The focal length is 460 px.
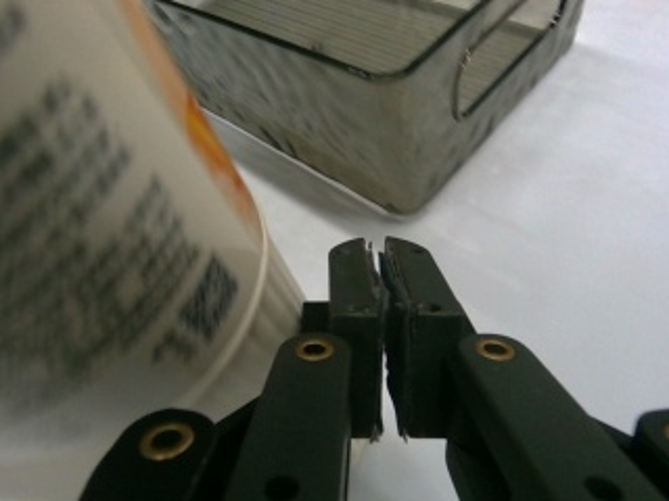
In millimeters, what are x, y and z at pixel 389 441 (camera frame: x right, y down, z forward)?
(19, 67, 159)

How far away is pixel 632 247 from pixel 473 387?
14.9 cm

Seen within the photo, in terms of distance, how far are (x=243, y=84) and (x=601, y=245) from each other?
17.0 cm

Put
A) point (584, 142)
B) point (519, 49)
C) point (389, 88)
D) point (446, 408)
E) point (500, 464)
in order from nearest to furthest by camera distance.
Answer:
point (500, 464) → point (446, 408) → point (389, 88) → point (584, 142) → point (519, 49)

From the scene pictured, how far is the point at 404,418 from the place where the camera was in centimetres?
8.0

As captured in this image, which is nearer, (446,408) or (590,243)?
(446,408)

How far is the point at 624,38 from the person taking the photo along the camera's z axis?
23.7 cm

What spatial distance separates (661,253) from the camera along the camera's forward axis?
173 millimetres

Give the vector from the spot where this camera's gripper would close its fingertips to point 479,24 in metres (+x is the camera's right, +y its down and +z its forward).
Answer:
(0.041, -0.084, 0.043)

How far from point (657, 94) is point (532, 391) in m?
0.218

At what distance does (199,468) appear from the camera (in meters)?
0.053

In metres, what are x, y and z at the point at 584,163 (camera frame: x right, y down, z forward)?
(0.111, -0.039, 0.201)

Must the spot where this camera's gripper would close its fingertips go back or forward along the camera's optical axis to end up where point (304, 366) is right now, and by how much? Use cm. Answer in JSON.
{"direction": "back", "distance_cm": 4.4}

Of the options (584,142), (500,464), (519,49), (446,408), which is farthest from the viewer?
(519,49)

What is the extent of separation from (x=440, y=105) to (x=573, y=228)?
0.254 feet

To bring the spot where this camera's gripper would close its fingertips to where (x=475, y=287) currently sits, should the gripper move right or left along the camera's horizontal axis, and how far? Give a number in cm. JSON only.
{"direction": "right", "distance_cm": 4.8}

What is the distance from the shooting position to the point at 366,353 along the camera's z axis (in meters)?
0.079

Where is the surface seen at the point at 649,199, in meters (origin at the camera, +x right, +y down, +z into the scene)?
(0.130, -0.021, 0.185)

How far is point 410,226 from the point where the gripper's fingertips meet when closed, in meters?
0.097

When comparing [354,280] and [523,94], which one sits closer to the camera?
[354,280]

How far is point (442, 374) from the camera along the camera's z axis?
7.7 cm

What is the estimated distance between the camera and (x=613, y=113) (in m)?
0.213

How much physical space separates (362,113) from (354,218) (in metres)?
0.063

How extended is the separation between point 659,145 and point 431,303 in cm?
18.2

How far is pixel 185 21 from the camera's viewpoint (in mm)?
204

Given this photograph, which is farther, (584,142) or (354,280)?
(584,142)

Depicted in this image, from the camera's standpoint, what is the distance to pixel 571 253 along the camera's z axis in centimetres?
18.1
